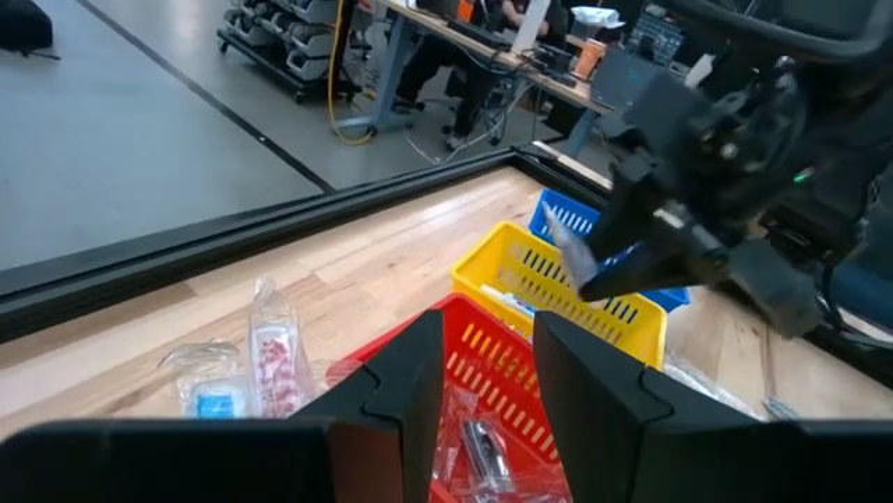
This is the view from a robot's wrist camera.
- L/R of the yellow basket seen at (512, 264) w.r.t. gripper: Right.
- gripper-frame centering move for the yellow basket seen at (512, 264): Right 4.4 centimetres, down 8.9 centimetres.
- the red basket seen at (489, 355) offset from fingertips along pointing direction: 14.8 centimetres.
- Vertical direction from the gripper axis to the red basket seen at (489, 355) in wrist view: Down.
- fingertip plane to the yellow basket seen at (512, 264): 27.7 centimetres.
